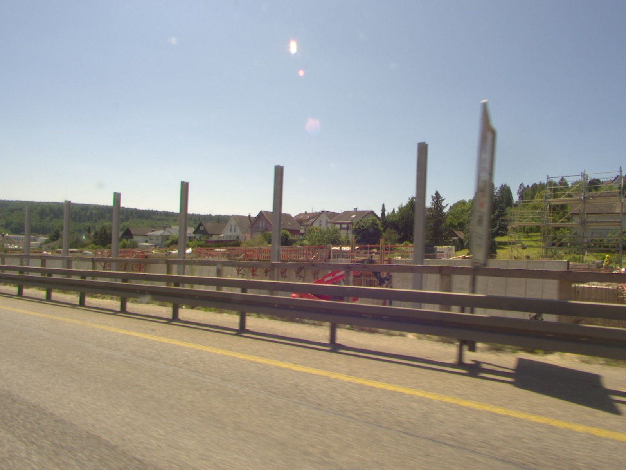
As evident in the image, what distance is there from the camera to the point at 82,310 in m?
9.54

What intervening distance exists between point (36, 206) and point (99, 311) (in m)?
19.5

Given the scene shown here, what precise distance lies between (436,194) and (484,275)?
53761 millimetres

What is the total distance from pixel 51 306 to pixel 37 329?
3.29 meters

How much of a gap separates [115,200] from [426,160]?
1512 centimetres

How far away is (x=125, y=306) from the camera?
9.48 m

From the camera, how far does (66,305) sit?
10462 millimetres

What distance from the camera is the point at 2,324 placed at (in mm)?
7839

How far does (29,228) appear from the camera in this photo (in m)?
24.7

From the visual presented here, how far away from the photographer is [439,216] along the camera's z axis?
56.4m

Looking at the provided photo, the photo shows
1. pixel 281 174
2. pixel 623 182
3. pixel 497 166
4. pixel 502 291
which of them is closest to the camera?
pixel 497 166

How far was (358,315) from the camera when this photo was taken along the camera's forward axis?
21.6 metres

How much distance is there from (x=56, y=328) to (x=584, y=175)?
3688 cm

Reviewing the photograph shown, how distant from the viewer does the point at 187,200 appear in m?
16.0

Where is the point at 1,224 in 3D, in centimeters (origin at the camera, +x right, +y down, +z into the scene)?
(-2127, -70, 2778)

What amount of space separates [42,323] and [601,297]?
32.9 meters

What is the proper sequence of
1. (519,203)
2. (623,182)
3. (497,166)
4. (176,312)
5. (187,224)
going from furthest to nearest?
(519,203) > (623,182) > (187,224) > (176,312) > (497,166)

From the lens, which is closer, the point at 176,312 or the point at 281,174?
the point at 176,312

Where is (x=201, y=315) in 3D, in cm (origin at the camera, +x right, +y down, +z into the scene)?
(-249, 174, 879)

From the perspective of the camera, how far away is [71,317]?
28.1 ft

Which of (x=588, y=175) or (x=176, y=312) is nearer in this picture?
(x=176, y=312)

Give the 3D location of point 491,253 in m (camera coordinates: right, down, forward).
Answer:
(2.70, 0.27, 5.62)

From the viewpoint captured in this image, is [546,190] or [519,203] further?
[519,203]
